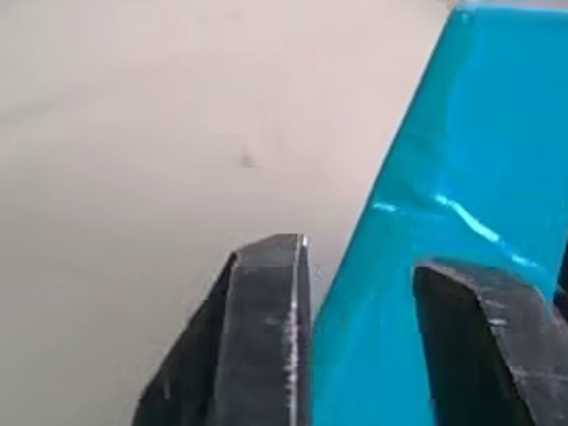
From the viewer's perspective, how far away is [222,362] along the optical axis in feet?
0.24

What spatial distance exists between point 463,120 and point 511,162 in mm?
15

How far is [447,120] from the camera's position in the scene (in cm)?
18.1

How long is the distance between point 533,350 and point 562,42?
131 mm

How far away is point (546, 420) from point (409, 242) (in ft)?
0.31

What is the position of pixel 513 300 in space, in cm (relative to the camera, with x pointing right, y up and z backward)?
(2.3, -0.9, -8.2)

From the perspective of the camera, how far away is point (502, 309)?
81 millimetres

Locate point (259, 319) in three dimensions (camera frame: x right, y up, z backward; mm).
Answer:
(-2, -10, -76)

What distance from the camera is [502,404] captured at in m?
0.07

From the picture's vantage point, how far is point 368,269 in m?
0.16

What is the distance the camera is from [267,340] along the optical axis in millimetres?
74

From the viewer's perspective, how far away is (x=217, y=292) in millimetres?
82

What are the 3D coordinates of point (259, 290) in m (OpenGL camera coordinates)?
(-0.002, -0.008, -0.081)

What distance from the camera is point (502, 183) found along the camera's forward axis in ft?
0.56

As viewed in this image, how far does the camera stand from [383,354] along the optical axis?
0.14 metres
